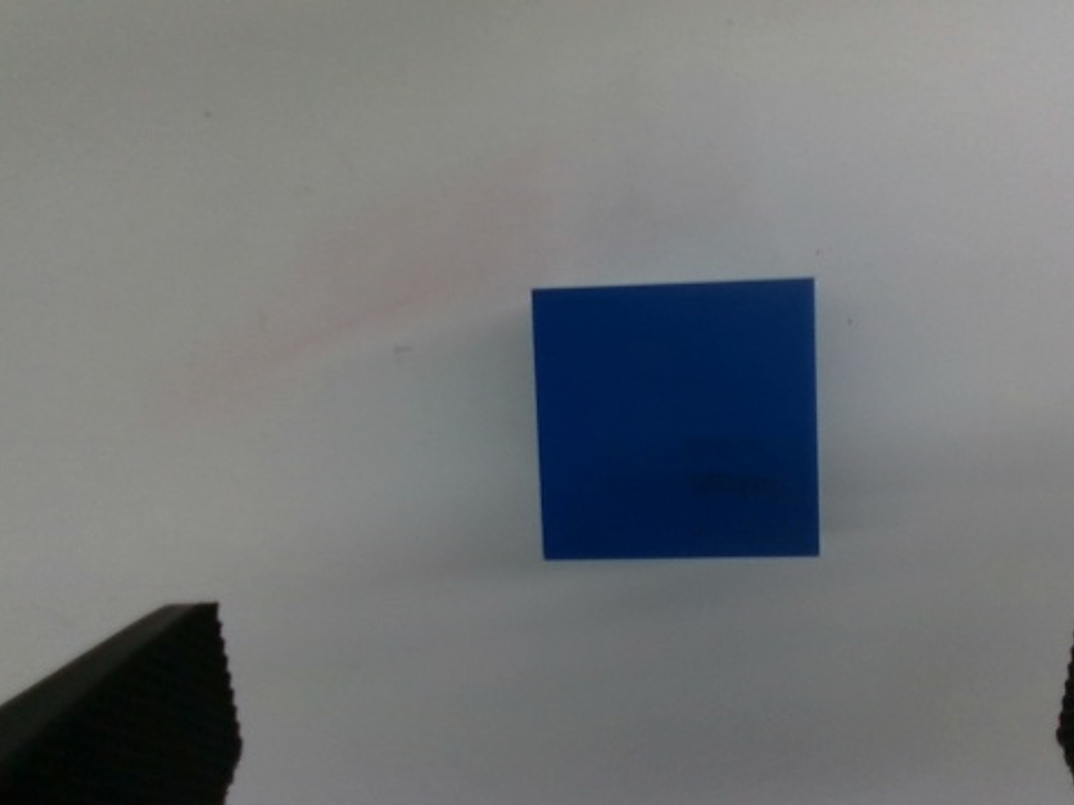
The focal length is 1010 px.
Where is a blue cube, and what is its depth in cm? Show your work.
Location: (674, 365)
Edge pixels: (538, 423), (815, 417)
Apparent size = sqrt((815 - 538)^2 + (423 - 417)^2) = 277 px
Physical size: about 4.6 cm
Depth = focal length * physical size / apparent size = 1010 * 4.6 / 277 = 16.8 cm
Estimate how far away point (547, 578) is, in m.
0.226
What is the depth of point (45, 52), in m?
0.226
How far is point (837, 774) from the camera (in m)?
0.225
